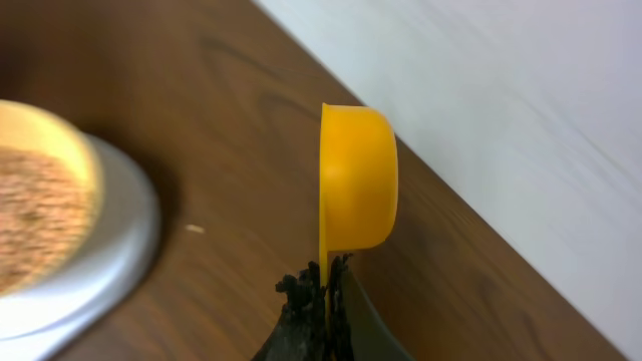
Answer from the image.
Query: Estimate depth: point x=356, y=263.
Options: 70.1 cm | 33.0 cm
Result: 33.0 cm
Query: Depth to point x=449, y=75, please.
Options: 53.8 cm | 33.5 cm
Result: 33.5 cm
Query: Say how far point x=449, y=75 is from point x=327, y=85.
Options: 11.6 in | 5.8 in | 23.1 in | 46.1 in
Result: 5.8 in
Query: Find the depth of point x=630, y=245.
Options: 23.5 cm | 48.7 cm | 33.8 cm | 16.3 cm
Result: 33.8 cm
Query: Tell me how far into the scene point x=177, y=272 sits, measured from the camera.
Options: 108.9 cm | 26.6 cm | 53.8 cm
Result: 26.6 cm
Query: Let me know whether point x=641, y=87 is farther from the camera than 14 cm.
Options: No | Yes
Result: Yes
